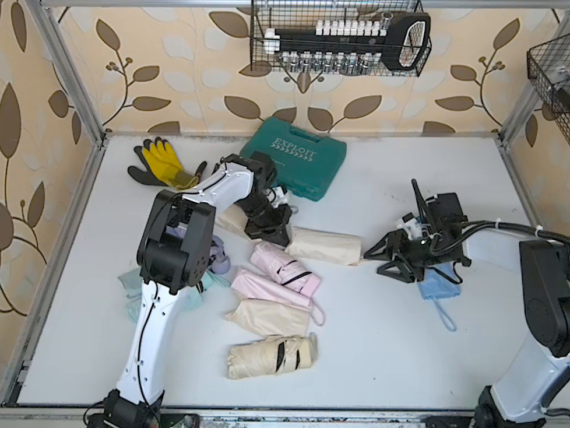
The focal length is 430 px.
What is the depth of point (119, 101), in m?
1.187
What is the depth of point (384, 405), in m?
0.795
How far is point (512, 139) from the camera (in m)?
1.243
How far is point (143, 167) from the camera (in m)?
1.137
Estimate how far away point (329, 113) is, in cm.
121.3
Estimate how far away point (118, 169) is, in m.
1.170
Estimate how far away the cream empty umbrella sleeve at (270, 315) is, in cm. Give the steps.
True size ≈ 15.7 cm
Edge pixels: (233, 307), (307, 323)
Size in the image = √((307 − 233)² + (323 − 307)²) = 76 px
Depth = focal length × true size / size in the image = 430 × 15.7 / 76 = 88.8 cm
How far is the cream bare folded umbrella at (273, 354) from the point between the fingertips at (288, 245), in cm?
26.8
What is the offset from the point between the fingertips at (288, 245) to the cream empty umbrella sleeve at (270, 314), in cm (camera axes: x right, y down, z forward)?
-4.1, 12.3, -12.6
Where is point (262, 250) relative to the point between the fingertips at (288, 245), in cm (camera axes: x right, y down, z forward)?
-6.0, 0.2, -6.1
